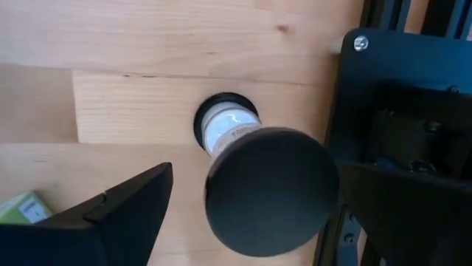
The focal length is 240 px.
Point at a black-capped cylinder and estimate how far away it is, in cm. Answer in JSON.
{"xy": [269, 188], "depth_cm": 7.9}
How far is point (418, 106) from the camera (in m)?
0.14
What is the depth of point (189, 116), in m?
0.17
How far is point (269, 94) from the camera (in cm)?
17.2
